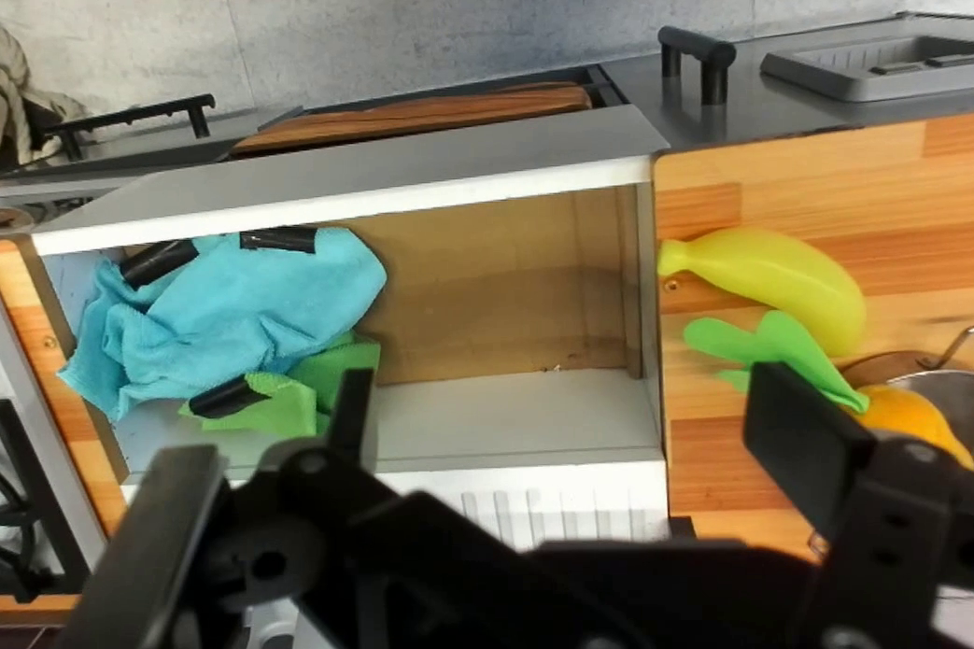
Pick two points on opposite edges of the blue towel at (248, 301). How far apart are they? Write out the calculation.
Actual size: about 18.3 cm
Opposite edges: (77, 350), (381, 265)
Apparent size = sqrt((381 - 77)^2 + (350 - 265)^2) = 316 px
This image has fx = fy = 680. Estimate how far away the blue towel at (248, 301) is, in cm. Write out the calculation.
Distance from the camera = focal length * actual size / apparent size = 680 * 18.3 / 316 = 39.4 cm
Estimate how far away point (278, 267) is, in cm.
42.5
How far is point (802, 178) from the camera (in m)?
0.299
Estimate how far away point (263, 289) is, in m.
0.424
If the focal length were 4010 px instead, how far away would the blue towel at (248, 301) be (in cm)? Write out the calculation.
Distance from the camera = focal length * actual size / apparent size = 4010 * 18.3 / 316 = 232.2 cm
